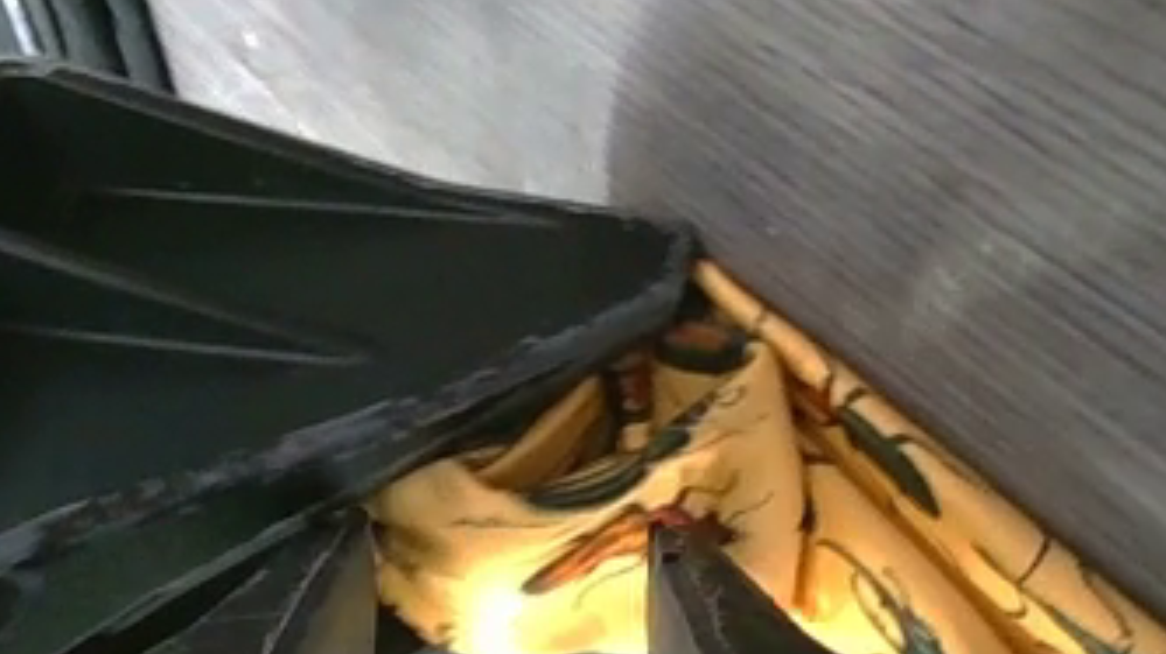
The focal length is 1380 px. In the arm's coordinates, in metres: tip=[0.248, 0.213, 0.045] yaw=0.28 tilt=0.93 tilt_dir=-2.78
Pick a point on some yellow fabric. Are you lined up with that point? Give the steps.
Yellow fabric: at (737, 435)
Going straight down, the gripper lands at: (621, 472)
Error right in the image ≈ 0.009 m
Error up in the image ≈ 0.012 m
Image right, in the arm's axes = (cos(yaw), sin(yaw)) = (cos(0.28), sin(0.28)) = (0.961, 0.276)
Image up, in the arm's axes = (-sin(yaw), cos(yaw)) = (-0.276, 0.961)
Move = error right * image right + error up * image up = 0.009 * (0.961, 0.276) + 0.012 * (-0.276, 0.961) = (0.005, 0.014) m
New position = tip + move = (0.248, 0.213) + (0.005, 0.014) = (0.253, 0.227) m
Length of the move = sqrt(0.005^2 + 0.014^2) = 0.015 m
Lined up (within 0.02 m)? 0.015 < 0.02, so yes
